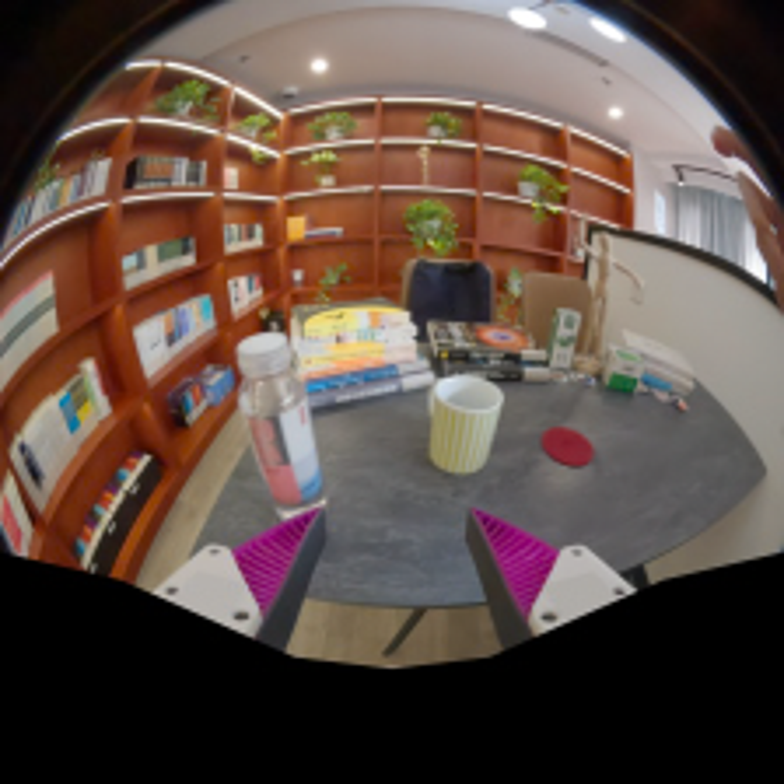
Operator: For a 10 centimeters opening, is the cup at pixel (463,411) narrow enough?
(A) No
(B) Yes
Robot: B
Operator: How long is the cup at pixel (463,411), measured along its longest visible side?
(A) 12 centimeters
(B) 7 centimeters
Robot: A
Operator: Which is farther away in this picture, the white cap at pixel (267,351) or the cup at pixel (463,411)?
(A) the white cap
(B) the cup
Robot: B
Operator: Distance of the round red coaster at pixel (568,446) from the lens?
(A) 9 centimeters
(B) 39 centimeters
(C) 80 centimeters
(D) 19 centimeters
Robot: B
